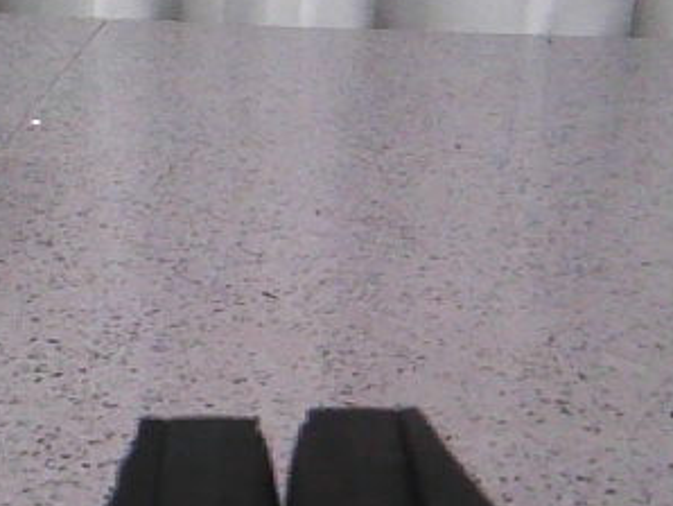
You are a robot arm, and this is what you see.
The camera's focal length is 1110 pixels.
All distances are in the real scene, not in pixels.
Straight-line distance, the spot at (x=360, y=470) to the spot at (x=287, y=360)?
0.242 m
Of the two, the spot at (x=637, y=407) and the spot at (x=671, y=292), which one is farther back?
The spot at (x=671, y=292)
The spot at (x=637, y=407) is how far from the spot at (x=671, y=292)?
0.079 m
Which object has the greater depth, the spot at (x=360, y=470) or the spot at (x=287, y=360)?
The spot at (x=287, y=360)
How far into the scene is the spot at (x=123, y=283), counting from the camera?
0.376 m
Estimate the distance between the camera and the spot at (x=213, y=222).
0.425 m
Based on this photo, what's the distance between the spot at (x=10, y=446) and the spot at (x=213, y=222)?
0.152 m
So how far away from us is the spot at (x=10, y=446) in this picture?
0.292 m
